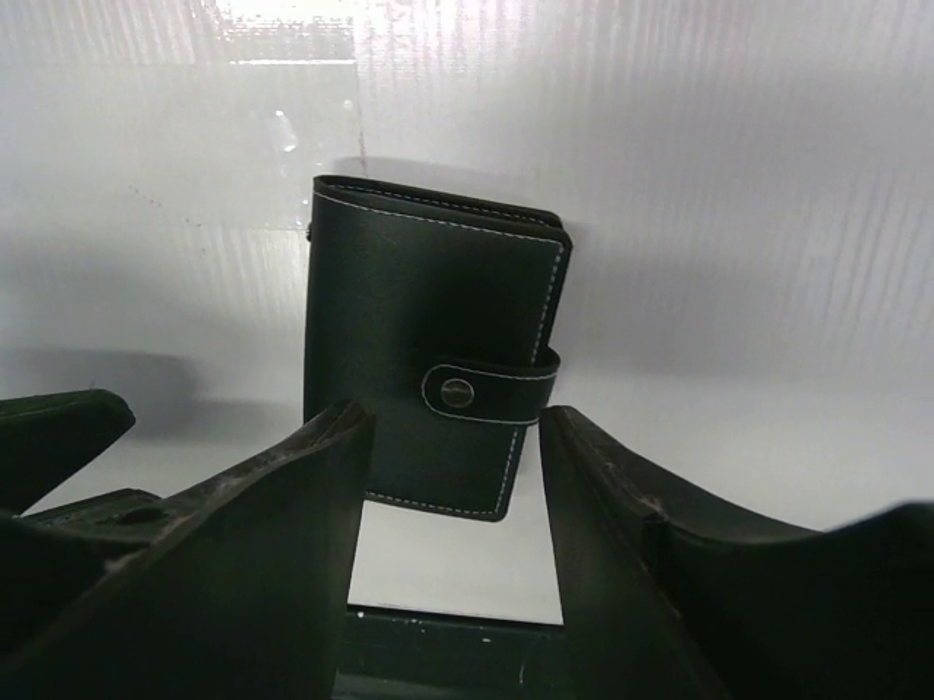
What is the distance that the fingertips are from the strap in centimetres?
2.9 centimeters
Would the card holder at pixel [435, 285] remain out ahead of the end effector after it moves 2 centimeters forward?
Yes
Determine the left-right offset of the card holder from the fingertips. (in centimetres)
0.8 centimeters to the left
